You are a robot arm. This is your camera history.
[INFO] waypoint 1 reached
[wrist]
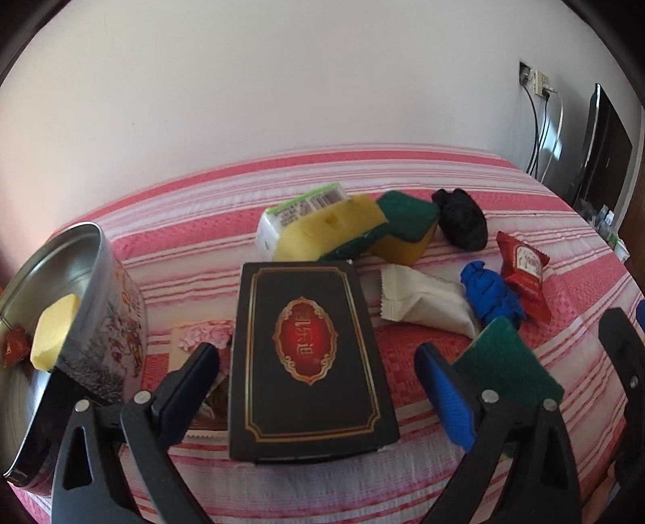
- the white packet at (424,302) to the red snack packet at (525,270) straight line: 88 millimeters.
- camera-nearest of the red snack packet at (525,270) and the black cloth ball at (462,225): The red snack packet.
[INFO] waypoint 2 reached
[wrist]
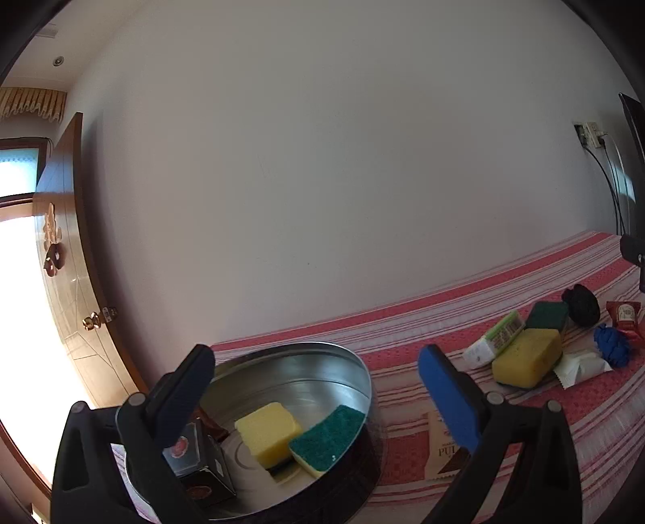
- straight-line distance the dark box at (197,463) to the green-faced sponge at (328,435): 113 millimeters.
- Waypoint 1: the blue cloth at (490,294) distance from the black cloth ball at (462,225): 76 millimeters.
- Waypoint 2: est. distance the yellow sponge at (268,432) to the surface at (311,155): 508 millimeters.
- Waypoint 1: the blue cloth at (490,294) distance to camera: 120 millimeters.
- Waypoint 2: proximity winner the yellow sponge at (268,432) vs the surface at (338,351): The yellow sponge at (268,432).
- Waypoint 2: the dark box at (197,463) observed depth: 140 millimeters.
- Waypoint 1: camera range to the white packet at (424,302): 130 millimeters.
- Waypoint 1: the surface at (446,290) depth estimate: 137 millimeters.
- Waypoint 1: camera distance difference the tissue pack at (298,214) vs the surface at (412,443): 47 millimeters.
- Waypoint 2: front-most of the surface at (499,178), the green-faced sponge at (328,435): The green-faced sponge at (328,435).
